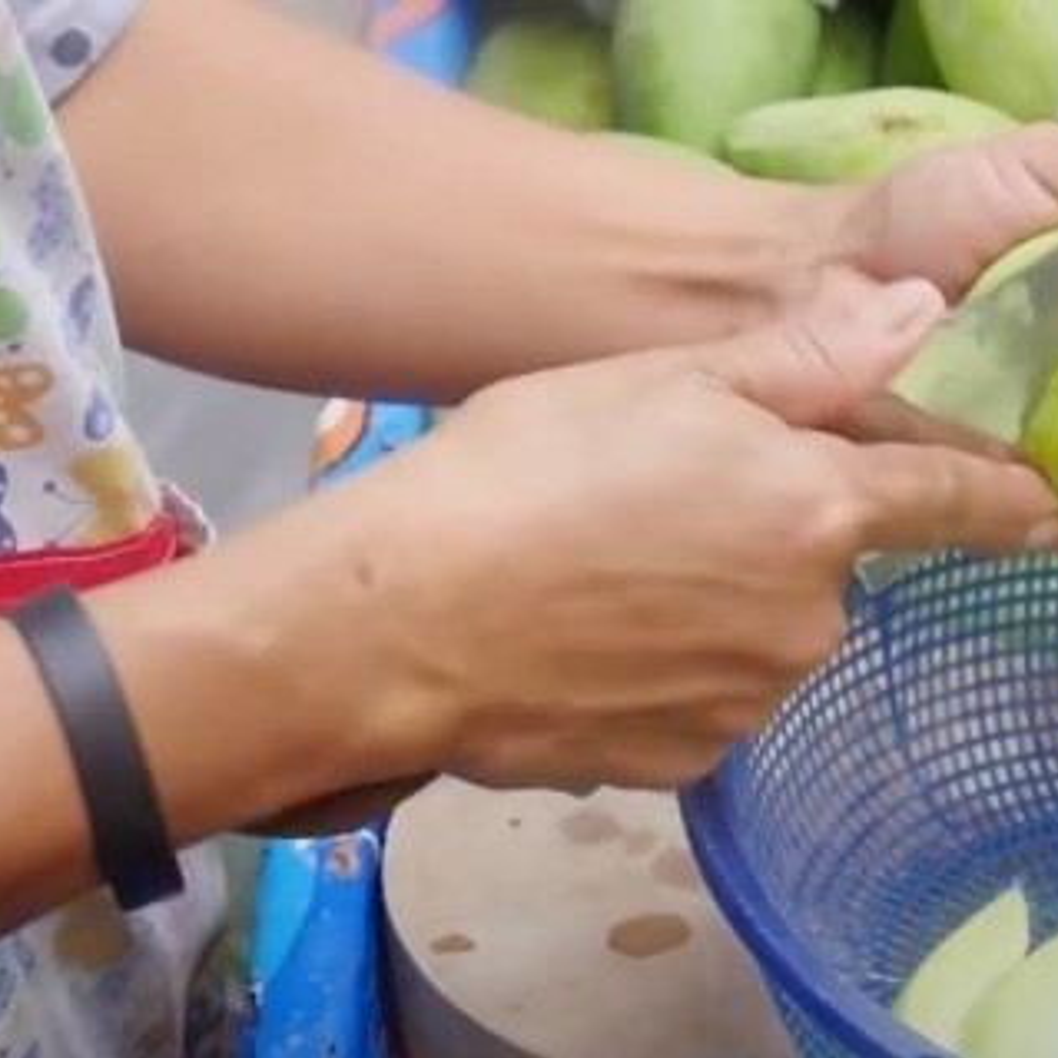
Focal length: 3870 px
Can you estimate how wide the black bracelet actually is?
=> Something like 1.5 cm.
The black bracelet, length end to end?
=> 7.1 cm end to end.
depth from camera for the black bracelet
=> 84.2 cm from the camera.
